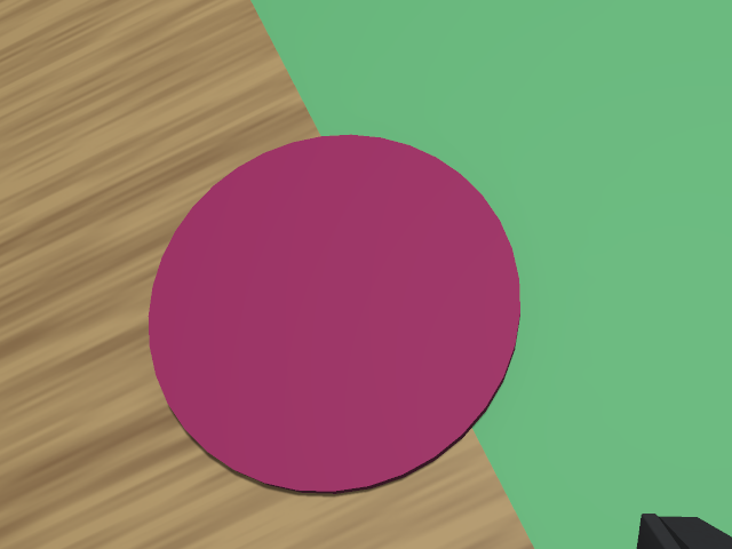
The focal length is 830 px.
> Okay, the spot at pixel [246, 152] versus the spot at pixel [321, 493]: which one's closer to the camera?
Looking at the spot at pixel [246, 152] and the spot at pixel [321, 493], the camera sits closer to the spot at pixel [321, 493].
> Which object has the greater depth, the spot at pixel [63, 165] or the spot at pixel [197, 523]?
Comparing the spot at pixel [63, 165] with the spot at pixel [197, 523], the object at greater depth is the spot at pixel [63, 165].
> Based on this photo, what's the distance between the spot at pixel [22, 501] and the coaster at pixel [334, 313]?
The straight-line distance between the spot at pixel [22, 501] and the coaster at pixel [334, 313] is 8.9 centimeters.
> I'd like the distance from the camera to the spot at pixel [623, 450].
Relative to the camera, the spot at pixel [623, 450] sits at a depth of 18.3 centimeters.
